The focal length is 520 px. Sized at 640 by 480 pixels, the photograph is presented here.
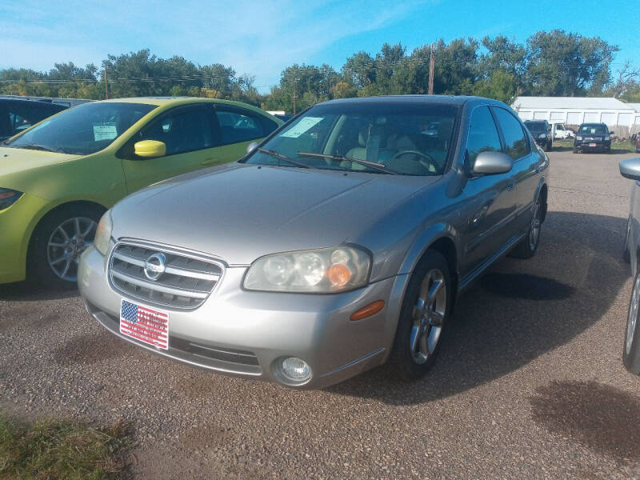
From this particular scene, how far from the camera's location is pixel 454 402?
2.68 metres

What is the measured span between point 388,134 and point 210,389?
6.60 ft

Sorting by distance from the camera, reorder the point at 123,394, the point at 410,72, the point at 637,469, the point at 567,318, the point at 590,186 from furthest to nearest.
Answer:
1. the point at 410,72
2. the point at 590,186
3. the point at 567,318
4. the point at 123,394
5. the point at 637,469

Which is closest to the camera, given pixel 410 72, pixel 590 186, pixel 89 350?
pixel 89 350

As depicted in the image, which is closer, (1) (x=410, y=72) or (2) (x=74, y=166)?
(2) (x=74, y=166)

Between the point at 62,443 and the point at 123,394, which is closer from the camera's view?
the point at 62,443

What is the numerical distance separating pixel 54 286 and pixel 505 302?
358cm

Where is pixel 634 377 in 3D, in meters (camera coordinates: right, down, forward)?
(1.80, 0.79, 2.97)

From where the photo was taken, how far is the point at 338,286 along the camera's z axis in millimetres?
2227

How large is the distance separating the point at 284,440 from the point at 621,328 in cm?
266

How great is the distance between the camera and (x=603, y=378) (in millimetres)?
2951

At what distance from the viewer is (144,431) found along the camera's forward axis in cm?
240

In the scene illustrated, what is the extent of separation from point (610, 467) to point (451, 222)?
4.56 ft

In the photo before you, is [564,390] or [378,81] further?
[378,81]

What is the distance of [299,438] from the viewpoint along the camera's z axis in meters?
2.38

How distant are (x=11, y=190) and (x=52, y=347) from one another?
128 centimetres

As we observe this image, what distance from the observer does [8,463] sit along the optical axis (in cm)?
208

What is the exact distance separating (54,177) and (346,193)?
250 cm

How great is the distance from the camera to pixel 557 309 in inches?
157

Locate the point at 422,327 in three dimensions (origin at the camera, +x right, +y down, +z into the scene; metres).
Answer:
(0.55, 0.47, 2.78)

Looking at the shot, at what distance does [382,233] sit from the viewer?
7.90 ft

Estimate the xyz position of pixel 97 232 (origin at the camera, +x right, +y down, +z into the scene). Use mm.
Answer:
(-1288, -44, 2990)

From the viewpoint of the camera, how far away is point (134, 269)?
252 centimetres
